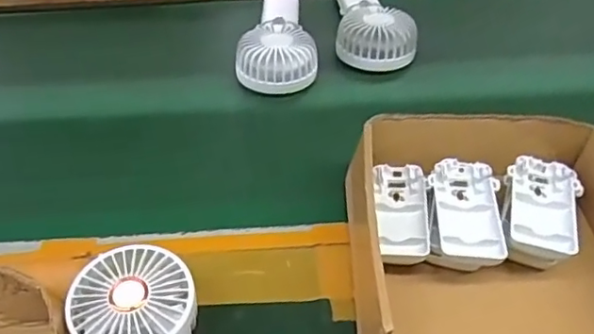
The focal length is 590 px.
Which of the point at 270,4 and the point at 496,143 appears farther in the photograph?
the point at 270,4

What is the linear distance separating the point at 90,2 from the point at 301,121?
1.224ft

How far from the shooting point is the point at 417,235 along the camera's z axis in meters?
0.449

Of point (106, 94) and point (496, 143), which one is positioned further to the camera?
point (106, 94)

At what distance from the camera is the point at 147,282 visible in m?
0.402

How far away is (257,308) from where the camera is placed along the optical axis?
17.14 inches

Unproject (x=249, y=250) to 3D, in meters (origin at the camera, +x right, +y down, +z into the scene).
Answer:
(-0.039, 0.067, 0.470)

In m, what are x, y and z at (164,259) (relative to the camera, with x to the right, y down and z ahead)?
(-0.096, 0.067, 0.417)

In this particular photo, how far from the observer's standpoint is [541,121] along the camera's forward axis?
484mm

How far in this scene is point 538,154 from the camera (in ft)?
1.634

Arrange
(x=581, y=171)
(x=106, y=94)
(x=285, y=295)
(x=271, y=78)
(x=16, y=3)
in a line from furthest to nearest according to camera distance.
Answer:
(x=16, y=3)
(x=106, y=94)
(x=271, y=78)
(x=581, y=171)
(x=285, y=295)

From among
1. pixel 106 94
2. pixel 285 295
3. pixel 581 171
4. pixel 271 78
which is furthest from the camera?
pixel 106 94

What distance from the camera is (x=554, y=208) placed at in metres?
0.454

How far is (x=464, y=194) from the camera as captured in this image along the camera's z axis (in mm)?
474

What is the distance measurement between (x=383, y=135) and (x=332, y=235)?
0.302 ft

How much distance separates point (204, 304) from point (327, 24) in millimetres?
398

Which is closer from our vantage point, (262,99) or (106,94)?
(262,99)

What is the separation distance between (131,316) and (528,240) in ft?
0.933

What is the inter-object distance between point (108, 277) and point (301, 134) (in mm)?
243

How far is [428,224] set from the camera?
0.449m

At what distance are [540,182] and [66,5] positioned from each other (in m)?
0.618

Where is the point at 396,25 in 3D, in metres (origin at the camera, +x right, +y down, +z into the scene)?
(0.108, -0.154, 0.651)

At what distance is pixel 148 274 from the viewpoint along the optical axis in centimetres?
40.7
